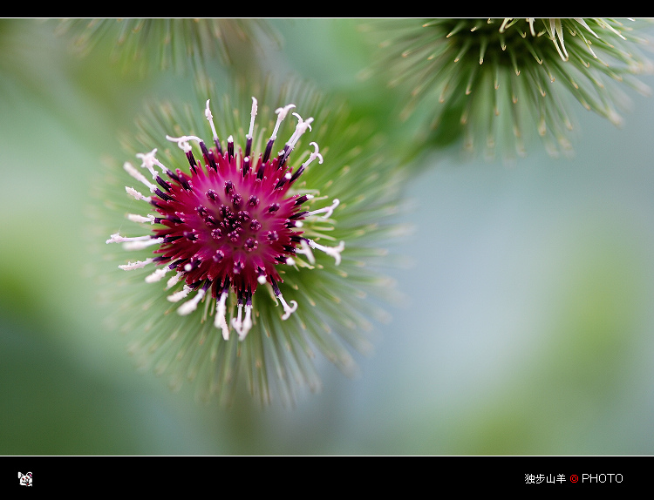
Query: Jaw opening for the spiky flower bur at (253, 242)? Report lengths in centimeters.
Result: 3.3 centimeters
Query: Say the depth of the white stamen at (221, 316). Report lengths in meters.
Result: 0.078 meters
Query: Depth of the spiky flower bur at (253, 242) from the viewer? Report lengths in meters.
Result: 0.083 meters
